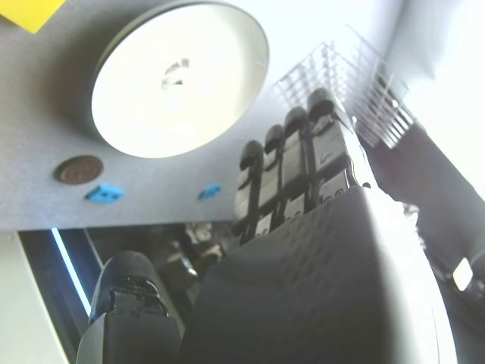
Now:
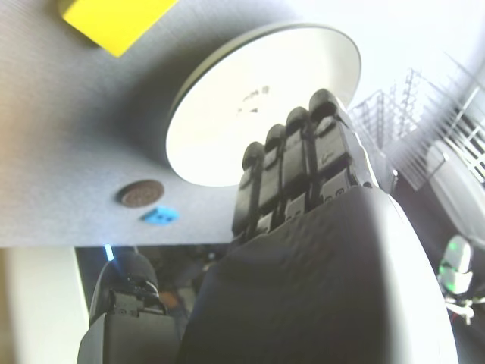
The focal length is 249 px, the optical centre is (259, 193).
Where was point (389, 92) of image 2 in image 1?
[309, 66]
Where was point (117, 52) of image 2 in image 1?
[34, 29]
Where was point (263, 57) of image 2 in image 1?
[176, 31]
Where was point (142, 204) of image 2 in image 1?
[83, 181]
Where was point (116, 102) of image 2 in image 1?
[39, 77]
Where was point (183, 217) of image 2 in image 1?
[130, 195]
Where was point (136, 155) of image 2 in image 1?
[68, 129]
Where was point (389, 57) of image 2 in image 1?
[300, 31]
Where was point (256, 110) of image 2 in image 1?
[180, 82]
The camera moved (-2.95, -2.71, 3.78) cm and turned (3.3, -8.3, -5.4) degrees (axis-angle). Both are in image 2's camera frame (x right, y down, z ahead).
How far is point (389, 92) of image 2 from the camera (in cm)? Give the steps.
Match in image 1: (309, 66)
Lens distortion: small
Without the rotation = (309, 66) rotated by (-3.3, 8.3, 5.4) degrees = (357, 86)
Parallax in x = 357 - 389 = -32 px
Pixels from centre = 357 - 259 = 98 px
Depth = (focal length * move right - pixels from centre * move ahead) / parallax = (249 * (-2.95) - 98 * 3.78) / (-32) = (-734.55 - 370.44) / (-32) = -1104.99 / (-32) = 34.5 cm
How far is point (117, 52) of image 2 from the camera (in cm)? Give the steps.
Match in image 1: (34, 29)
Lens distortion: too large to triangulate
Depth: about 13.0 cm
